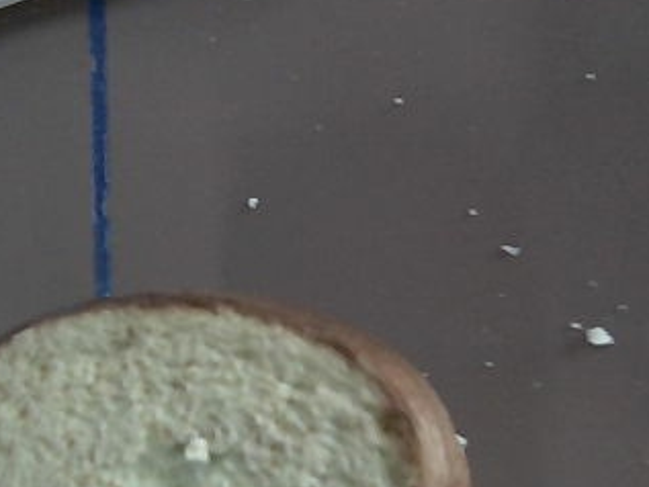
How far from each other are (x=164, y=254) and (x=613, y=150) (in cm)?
18.1

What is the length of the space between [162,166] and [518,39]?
0.502 feet

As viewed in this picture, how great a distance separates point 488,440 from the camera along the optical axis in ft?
0.98

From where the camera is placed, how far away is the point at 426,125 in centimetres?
31.7

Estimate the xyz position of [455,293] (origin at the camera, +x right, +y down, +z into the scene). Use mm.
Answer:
(43, 16, 308)

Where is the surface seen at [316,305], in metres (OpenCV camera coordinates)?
(-0.003, 0.022, 0.338)

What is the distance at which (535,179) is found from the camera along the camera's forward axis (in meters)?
0.29

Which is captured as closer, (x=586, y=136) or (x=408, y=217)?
(x=586, y=136)

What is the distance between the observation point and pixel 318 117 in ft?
1.12

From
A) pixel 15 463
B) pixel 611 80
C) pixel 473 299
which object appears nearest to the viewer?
pixel 15 463

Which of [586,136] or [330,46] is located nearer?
[586,136]

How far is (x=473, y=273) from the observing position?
1.001 feet

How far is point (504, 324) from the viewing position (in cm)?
29.8

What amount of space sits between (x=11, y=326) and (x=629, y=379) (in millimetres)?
276

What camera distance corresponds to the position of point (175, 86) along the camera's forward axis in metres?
0.38

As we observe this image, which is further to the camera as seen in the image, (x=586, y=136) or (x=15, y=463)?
(x=586, y=136)

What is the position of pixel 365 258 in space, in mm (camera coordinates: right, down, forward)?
(14, 5, 328)

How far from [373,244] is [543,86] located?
7.7 cm

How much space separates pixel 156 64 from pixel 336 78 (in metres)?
0.09

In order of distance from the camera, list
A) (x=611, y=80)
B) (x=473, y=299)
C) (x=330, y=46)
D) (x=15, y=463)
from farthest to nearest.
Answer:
(x=330, y=46) > (x=473, y=299) > (x=611, y=80) > (x=15, y=463)

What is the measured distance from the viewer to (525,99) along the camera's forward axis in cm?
29.8

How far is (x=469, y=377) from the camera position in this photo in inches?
11.98

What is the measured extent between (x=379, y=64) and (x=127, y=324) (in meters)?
0.18
